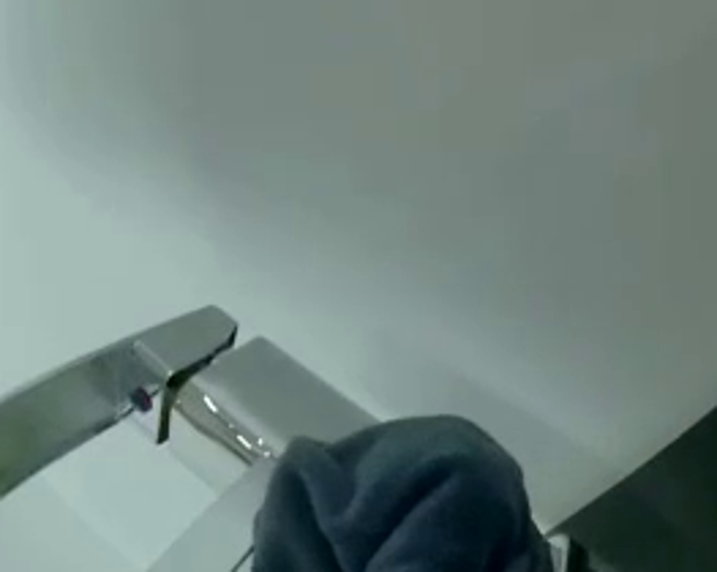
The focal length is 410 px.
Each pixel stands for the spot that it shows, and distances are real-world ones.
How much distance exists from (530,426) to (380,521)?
0.315 feet

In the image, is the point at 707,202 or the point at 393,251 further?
the point at 393,251

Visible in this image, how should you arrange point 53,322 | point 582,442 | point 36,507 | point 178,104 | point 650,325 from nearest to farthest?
point 650,325, point 582,442, point 178,104, point 53,322, point 36,507

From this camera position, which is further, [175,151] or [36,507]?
[36,507]

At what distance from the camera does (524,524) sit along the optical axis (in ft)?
0.292

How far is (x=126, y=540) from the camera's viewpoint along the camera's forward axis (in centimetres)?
46.1

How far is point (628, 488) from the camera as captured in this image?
0.387 feet

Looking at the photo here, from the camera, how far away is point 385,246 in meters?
0.169

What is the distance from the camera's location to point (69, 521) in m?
0.504

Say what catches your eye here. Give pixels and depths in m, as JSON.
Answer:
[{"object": "faucet", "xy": [102, 401], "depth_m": 0.123}, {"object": "bunched blue cloth", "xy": [402, 548], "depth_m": 0.084}]

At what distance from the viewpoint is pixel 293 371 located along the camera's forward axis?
0.148m

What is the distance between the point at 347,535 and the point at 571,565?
90 millimetres

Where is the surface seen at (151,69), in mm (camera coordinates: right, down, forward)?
(-104, -114, 202)

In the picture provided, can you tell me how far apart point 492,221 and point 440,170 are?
0.026 metres

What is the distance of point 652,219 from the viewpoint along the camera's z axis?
4.65 inches

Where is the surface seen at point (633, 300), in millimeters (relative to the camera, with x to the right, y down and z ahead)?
(94, 1, 126)

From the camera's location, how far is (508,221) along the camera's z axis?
14.3 centimetres
